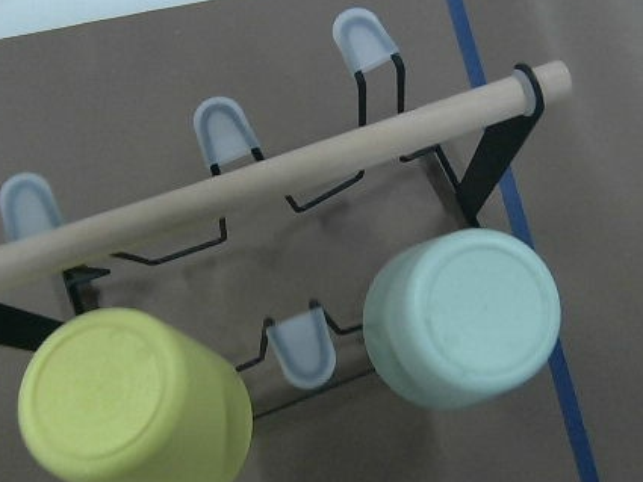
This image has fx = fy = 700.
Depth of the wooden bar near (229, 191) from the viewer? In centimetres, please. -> 24.1 centimetres
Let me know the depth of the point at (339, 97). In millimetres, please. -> 438 millimetres
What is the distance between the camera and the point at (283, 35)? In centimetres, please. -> 44.9 centimetres
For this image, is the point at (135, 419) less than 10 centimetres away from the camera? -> nope
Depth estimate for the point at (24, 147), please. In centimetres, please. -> 44.1 centimetres
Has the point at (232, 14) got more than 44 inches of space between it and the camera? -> nope
